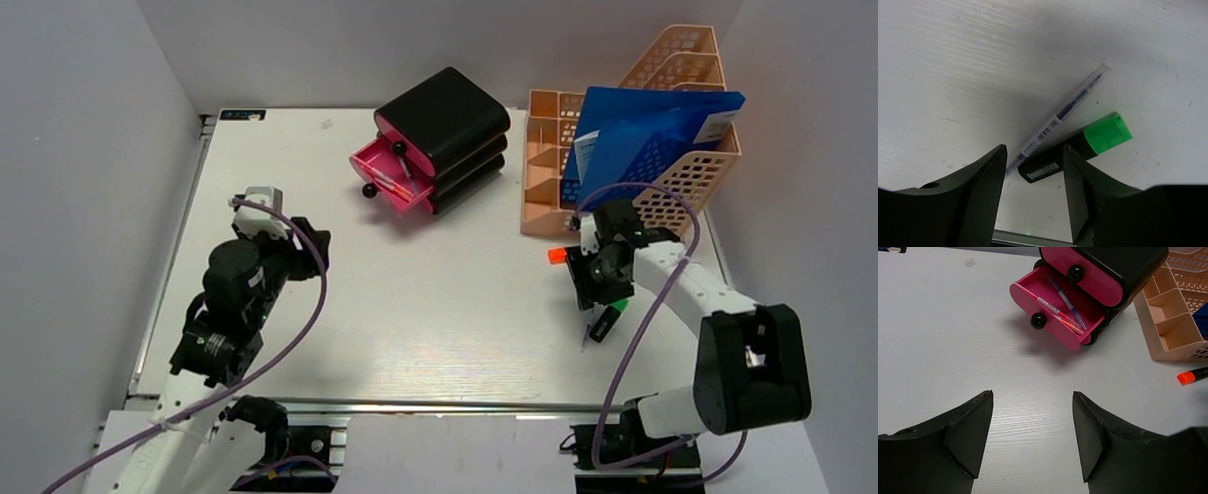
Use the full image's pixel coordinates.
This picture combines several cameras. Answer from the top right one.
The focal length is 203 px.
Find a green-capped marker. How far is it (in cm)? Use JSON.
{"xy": [1084, 146], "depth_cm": 16.9}
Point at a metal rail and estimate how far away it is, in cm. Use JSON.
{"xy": [1027, 237], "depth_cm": 27.6}
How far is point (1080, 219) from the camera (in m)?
0.086
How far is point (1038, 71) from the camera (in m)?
0.149
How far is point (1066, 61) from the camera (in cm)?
14.4
